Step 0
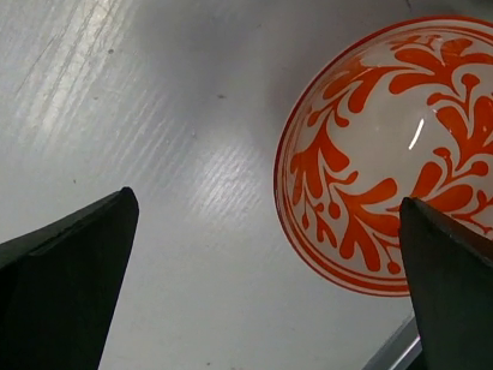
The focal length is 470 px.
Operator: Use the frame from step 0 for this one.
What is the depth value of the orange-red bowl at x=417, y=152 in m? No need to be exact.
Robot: The orange-red bowl at x=417, y=152 sits about 0.22 m away.
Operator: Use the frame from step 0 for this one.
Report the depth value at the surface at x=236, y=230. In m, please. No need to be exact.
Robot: That's 0.24 m.
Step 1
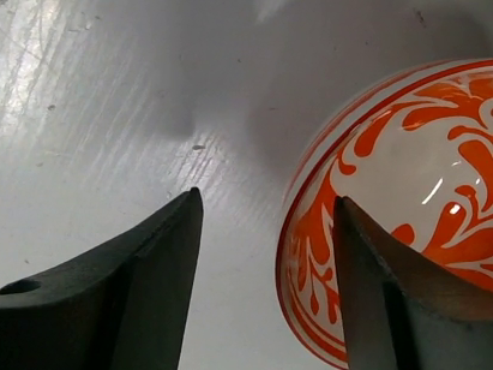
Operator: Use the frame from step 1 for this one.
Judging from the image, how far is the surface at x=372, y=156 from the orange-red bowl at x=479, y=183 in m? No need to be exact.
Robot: My estimate is 0.05 m.
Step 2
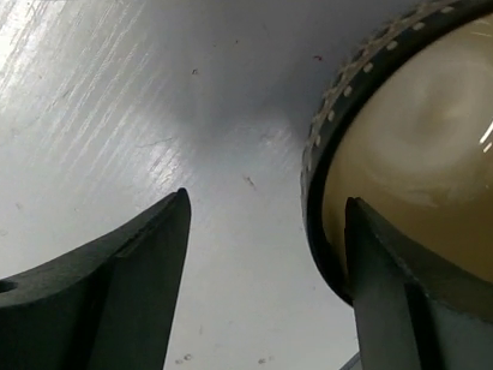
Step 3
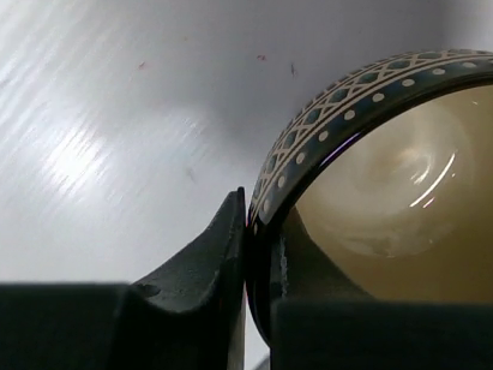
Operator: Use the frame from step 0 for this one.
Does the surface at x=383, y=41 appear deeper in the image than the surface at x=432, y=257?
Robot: Yes
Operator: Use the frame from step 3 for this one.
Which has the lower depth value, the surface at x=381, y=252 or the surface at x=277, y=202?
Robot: Looks like the surface at x=277, y=202.
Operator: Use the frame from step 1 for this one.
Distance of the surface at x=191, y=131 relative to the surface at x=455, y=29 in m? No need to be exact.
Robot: Close to 0.10 m.
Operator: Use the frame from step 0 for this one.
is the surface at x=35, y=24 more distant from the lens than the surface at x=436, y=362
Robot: Yes
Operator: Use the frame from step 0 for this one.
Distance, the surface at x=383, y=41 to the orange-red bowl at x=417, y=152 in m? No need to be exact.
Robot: That's roughly 0.08 m.
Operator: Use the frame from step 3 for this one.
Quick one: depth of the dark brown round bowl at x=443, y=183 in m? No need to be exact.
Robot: Close to 0.17 m.
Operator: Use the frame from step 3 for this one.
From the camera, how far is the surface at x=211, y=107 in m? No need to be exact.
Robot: Roughly 0.18 m from the viewpoint.
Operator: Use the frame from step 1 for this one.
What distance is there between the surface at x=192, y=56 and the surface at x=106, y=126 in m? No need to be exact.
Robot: Close to 0.04 m.
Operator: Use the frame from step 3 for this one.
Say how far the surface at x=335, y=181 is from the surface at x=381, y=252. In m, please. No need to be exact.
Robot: They're about 0.03 m apart.
